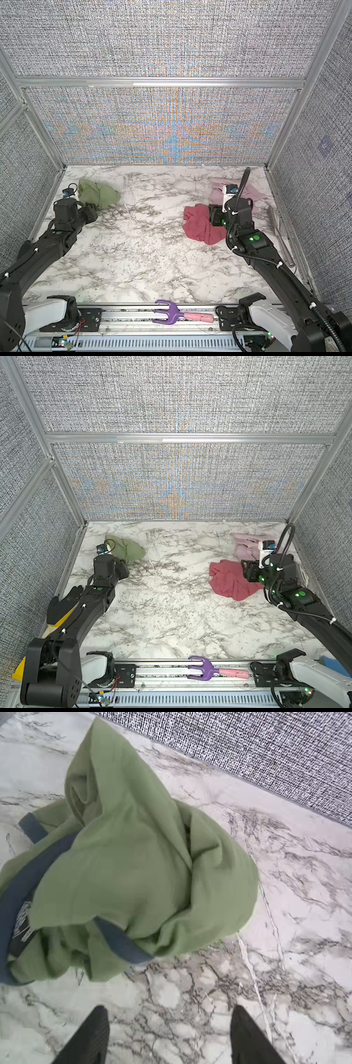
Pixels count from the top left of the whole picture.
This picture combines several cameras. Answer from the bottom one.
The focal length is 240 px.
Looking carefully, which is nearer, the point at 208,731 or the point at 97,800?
the point at 97,800

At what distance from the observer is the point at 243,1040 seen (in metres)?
0.078

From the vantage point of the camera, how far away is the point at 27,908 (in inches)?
6.62

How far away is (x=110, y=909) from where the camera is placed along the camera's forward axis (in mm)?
149

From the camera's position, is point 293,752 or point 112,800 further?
point 293,752

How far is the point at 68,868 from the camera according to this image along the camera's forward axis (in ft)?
0.471

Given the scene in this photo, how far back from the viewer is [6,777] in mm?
266

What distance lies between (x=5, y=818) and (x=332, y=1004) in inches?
16.03

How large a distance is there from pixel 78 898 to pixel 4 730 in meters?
0.296

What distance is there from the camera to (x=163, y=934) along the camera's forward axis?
0.187 m

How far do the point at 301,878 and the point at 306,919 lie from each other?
0.059 metres

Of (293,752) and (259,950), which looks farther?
(293,752)

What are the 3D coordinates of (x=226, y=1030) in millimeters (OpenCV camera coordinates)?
(47, 126, 229)

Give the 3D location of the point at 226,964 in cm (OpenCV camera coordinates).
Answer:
(5.2, 7.5, 25.6)

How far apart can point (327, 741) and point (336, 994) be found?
1.129 feet

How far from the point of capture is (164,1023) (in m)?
0.215

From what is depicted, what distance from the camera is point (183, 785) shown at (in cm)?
35.2
